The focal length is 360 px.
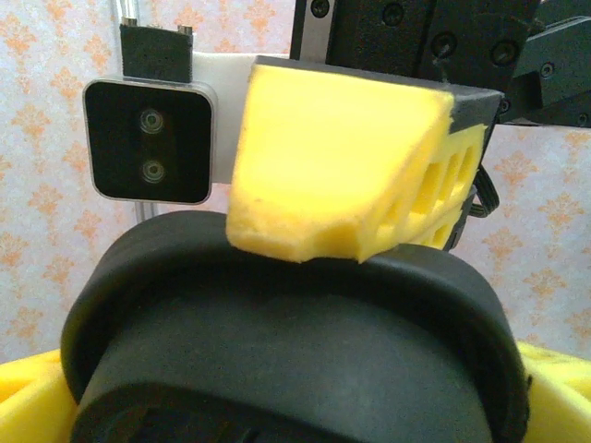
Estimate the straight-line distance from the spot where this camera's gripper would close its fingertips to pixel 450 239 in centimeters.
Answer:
5.0

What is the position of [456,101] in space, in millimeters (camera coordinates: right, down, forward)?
(25, -18, 55)

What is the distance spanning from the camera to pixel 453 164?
70 mm

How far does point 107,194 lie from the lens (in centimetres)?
13.1

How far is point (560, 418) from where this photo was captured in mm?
63

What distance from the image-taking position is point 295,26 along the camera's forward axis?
11.6 centimetres

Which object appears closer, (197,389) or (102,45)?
(197,389)

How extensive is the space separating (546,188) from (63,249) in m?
0.799

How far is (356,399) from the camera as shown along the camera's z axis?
0.130 ft

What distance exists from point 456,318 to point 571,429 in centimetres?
3.4

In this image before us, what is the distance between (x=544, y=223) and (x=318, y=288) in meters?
0.655

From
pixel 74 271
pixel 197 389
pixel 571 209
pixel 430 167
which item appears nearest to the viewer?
pixel 197 389

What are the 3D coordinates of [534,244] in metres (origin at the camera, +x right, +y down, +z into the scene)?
(0.392, 0.035, 0.579)

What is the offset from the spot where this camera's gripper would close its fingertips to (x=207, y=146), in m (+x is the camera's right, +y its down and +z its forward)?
(-0.031, -0.062, 0.036)

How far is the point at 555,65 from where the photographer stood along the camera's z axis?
15.3 centimetres

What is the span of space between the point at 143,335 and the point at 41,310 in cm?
69.3

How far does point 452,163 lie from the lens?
2.73 inches

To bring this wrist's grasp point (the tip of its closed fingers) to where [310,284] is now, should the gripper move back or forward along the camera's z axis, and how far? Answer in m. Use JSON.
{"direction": "back", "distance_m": 0.047}

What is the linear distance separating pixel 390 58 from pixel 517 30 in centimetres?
3.1

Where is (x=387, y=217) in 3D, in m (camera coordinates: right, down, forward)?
(0.013, -0.001, 0.051)

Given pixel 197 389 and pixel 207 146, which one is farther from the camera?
pixel 207 146

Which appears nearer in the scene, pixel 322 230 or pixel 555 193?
pixel 322 230

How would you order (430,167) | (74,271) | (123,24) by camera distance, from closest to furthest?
(430,167), (123,24), (74,271)

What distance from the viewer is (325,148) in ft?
0.164

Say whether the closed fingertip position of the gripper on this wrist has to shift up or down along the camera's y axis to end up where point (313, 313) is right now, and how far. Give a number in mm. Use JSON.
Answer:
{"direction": "up", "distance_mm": 23}

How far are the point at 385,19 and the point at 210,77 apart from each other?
6.4 centimetres

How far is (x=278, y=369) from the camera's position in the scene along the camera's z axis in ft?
0.132
